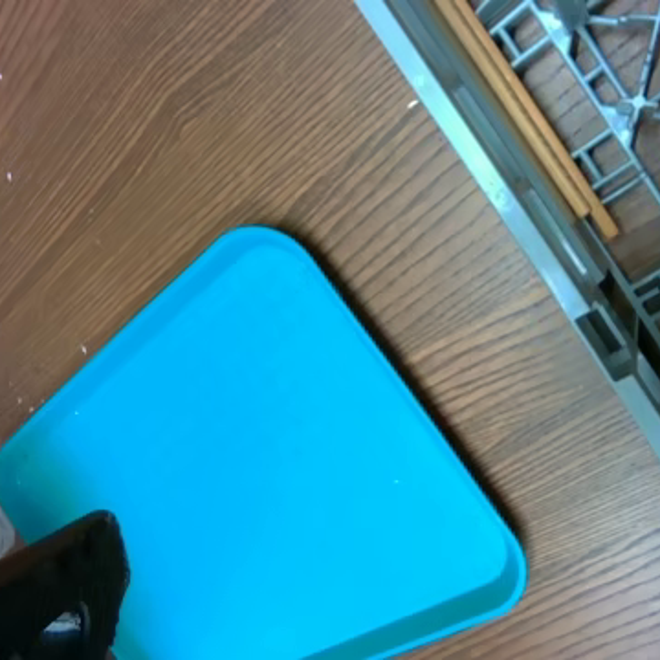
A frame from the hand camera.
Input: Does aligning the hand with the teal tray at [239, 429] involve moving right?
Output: no
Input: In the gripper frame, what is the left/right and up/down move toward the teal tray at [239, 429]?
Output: left by 125 mm, down by 176 mm
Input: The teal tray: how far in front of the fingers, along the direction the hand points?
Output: 290 mm
